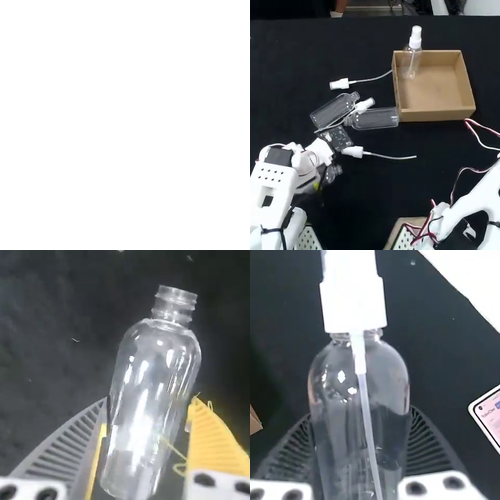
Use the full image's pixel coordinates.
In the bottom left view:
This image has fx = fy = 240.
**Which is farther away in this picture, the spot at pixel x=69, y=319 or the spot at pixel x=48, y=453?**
the spot at pixel x=69, y=319

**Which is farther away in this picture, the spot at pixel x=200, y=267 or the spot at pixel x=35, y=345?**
the spot at pixel x=35, y=345

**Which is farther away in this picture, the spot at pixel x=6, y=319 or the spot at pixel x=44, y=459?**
the spot at pixel x=6, y=319

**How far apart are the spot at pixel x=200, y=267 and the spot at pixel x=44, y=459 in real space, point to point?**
11.7 cm

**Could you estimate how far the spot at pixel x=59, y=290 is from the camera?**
13.6 cm

